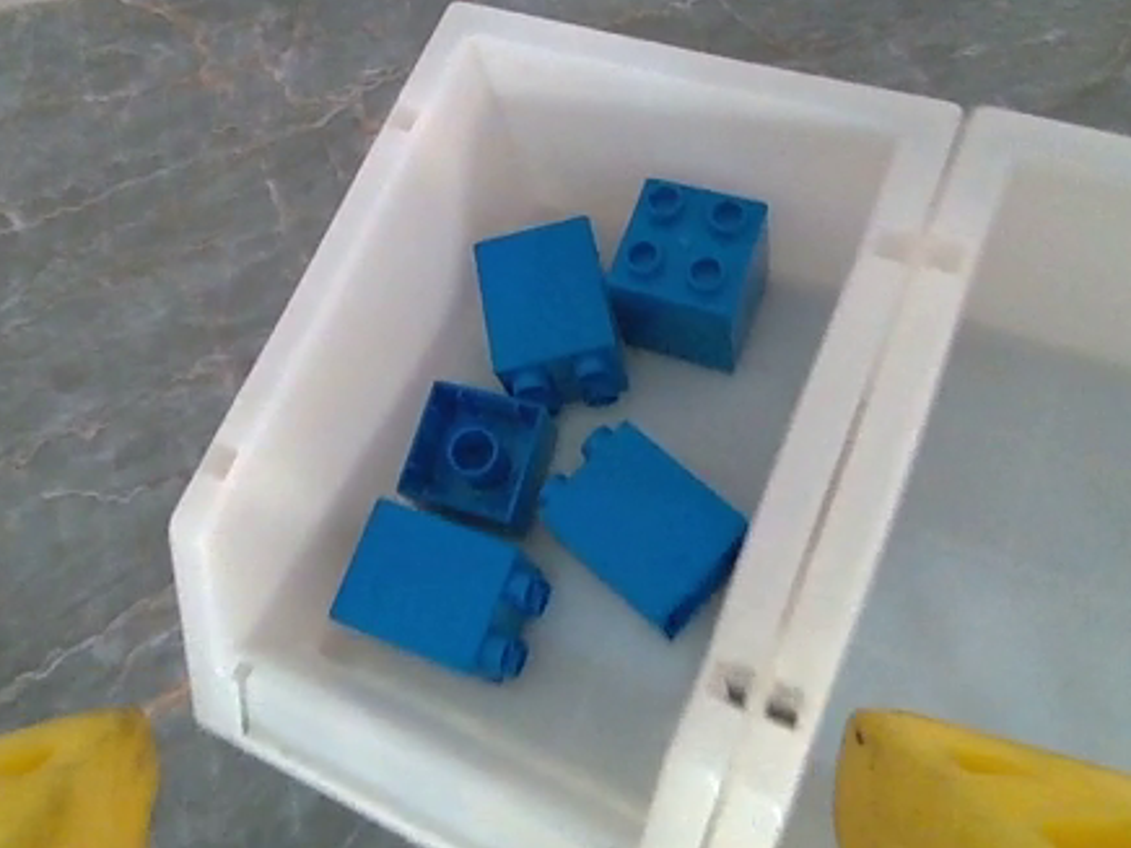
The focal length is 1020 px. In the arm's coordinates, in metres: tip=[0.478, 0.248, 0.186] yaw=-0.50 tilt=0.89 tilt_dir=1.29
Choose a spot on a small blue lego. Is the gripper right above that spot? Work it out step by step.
Small blue lego: at (478, 457)
Going straight down, the gripper lands at: (637, 786)
Error right in the picture ≈ -0.043 m
Error up in the picture ≈ 0.081 m
Picture right, in the arm's axes = (cos(yaw), sin(yaw)) = (cos(-0.50), sin(-0.50)) = (0.878, -0.479)
Picture up, in the arm's axes = (-sin(yaw), cos(yaw)) = (0.479, 0.878)
Move = error right × picture right + error up × picture up = -0.043 × (0.878, -0.479) + 0.081 × (0.479, 0.878) = (0.001, 0.092) m
New position = tip + move = (0.478, 0.248) + (0.001, 0.092) = (0.479, 0.340) m
Length of the move = √(0.001² + 0.092²) = 0.092 m
Lined up (within 0.02 m)? 0.092 ≥ 0.02, so no
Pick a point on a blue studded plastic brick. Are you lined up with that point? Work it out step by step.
Blue studded plastic brick: at (634, 514)
Going straight down, the gripper lands at: (637, 786)
Error right in the picture ≈ -0.003 m
Error up in the picture ≈ 0.059 m
Picture right, in the arm's axes = (cos(yaw), sin(yaw)) = (cos(-0.50), sin(-0.50)) = (0.878, -0.479)
Picture up, in the arm's axes = (-sin(yaw), cos(yaw)) = (0.479, 0.878)
Move = error right × picture right + error up × picture up = -0.003 × (0.878, -0.479) + 0.059 × (0.479, 0.878) = (0.026, 0.053) m
New position = tip + move = (0.478, 0.248) + (0.026, 0.053) = (0.504, 0.301) m
Length of the move = √(0.026² + 0.053²) = 0.059 m
Lined up (within 0.02 m)? 0.059 ≥ 0.02, so no
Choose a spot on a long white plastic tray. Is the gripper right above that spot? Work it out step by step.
Long white plastic tray: at (1108, 281)
Going straight down, the gripper lands at: (637, 786)
Error right in the picture ≈ 0.103 m
Error up in the picture ≈ 0.101 m
Picture right, in the arm's axes = (cos(yaw), sin(yaw)) = (cos(-0.50), sin(-0.50)) = (0.878, -0.479)
Picture up, in the arm's axes = (-sin(yaw), cos(yaw)) = (0.479, 0.878)
Move = error right × picture right + error up × picture up = 0.103 × (0.878, -0.479) + 0.101 × (0.479, 0.878) = (0.139, 0.039) m
New position = tip + move = (0.478, 0.248) + (0.139, 0.039) = (0.617, 0.287) m
Length of the move = √(0.139² + 0.039²) = 0.144 m
Lined up (within 0.02 m)? 0.144 ≥ 0.02, so no
